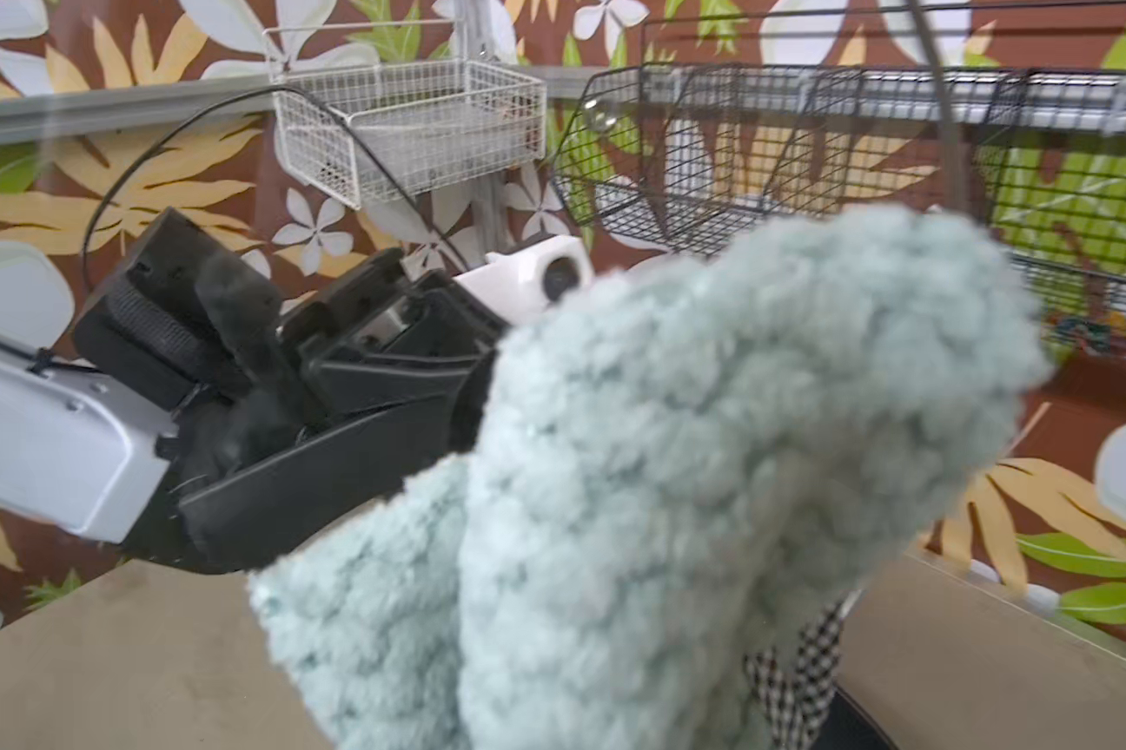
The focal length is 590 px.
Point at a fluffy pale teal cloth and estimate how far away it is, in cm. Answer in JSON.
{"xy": [742, 415], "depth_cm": 5.8}
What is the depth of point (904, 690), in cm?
46.5
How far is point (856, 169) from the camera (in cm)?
52.4
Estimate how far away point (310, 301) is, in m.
0.22
